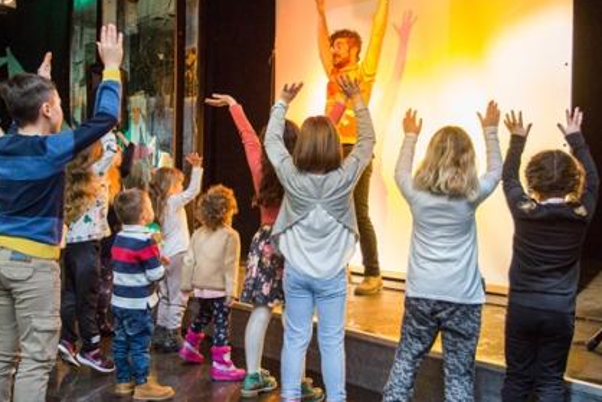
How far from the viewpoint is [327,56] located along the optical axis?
4.74m

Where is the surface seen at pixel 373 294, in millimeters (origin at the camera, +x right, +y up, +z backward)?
(507, -650, -4582)

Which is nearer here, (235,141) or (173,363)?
(173,363)

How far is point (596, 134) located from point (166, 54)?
15.6ft

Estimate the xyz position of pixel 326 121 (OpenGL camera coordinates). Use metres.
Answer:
(0.11, 0.35, -2.91)

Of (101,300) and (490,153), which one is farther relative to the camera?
(101,300)

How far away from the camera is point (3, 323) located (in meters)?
2.49

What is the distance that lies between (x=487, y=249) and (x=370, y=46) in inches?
65.0

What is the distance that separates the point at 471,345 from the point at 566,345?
379 mm

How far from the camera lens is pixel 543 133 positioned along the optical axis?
14.1ft

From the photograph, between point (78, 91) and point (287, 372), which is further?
point (78, 91)

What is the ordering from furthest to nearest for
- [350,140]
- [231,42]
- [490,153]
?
[231,42], [350,140], [490,153]

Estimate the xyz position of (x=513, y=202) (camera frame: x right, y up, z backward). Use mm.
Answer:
(839, -5, -2587)

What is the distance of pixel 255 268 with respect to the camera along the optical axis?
341 cm

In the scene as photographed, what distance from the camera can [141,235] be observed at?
10.7ft

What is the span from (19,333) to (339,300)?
130cm

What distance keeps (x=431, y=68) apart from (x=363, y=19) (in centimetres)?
81

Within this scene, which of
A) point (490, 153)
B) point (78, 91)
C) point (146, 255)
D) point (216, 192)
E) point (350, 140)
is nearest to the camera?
point (490, 153)

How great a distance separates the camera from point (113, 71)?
2390 millimetres

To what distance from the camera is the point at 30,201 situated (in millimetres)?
2365

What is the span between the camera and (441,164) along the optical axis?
272cm

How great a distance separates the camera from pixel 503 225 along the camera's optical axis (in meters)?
4.54

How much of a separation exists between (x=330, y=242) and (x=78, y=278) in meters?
1.82
